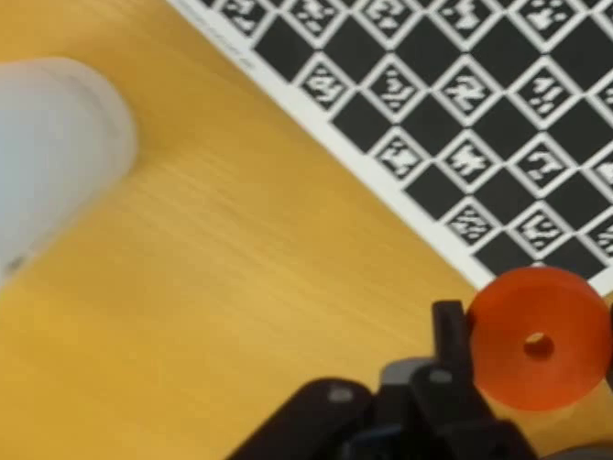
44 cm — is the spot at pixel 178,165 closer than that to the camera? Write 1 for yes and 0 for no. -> 1
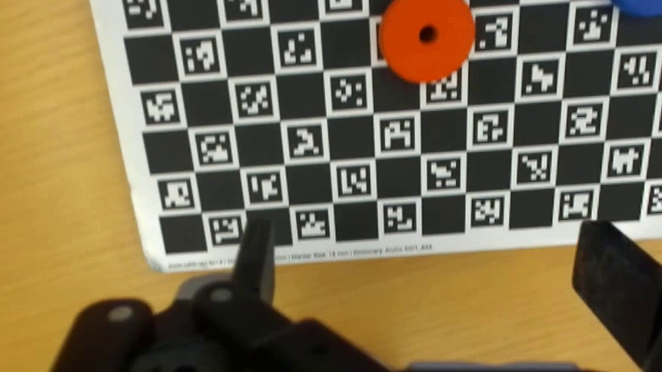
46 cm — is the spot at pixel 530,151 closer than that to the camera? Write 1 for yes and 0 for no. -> 1
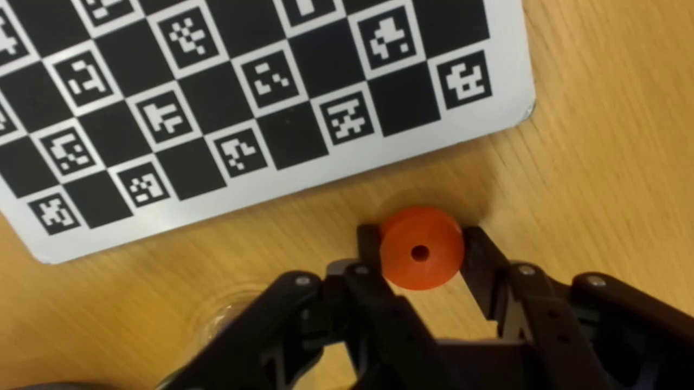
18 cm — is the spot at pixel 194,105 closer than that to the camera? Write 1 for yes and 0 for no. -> 1
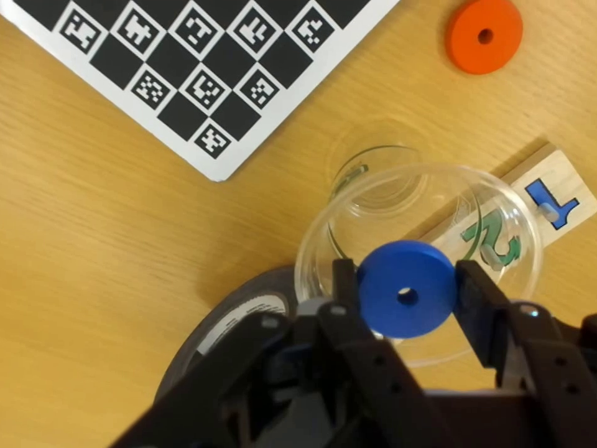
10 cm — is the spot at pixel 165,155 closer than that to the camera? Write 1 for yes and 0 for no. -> 0
